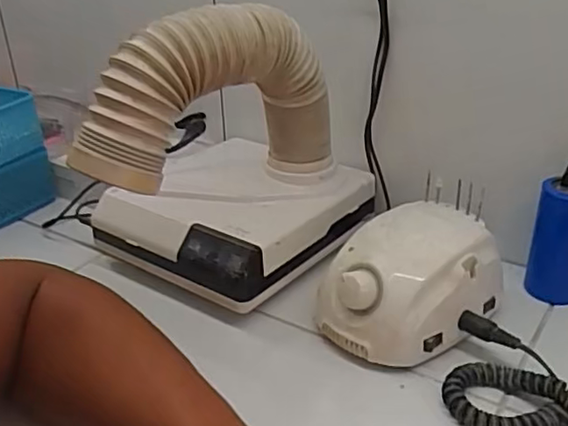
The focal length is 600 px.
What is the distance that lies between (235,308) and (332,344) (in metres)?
0.085

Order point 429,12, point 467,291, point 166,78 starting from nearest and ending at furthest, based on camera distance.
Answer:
point 166,78 < point 467,291 < point 429,12

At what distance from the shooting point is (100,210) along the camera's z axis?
0.555 m

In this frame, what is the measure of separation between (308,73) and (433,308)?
0.707 feet

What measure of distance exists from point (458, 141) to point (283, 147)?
0.222 metres

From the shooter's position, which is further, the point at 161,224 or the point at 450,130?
the point at 450,130

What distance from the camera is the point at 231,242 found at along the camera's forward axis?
19.25 inches

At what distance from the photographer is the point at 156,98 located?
39.0 centimetres

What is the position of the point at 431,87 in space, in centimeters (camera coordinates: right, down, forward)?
(15.5, -13.1, 62.8)

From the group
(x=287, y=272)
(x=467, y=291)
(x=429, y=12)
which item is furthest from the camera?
(x=429, y=12)

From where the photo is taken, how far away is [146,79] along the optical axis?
0.385 meters

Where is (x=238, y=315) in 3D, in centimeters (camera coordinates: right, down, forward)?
(-3.7, 8.6, 50.1)

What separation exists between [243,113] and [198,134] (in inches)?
5.33

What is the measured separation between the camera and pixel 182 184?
569 millimetres

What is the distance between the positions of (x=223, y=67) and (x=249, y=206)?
152 mm

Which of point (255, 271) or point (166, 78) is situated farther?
point (255, 271)

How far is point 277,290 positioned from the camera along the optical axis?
512 mm

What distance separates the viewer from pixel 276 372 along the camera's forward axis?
0.464 metres

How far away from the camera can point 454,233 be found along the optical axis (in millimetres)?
461

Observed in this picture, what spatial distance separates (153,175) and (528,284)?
0.338 m

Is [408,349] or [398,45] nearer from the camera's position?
[408,349]

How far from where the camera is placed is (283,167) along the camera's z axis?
556mm

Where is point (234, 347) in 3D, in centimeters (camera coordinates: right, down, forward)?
(-4.0, 11.0, 49.2)
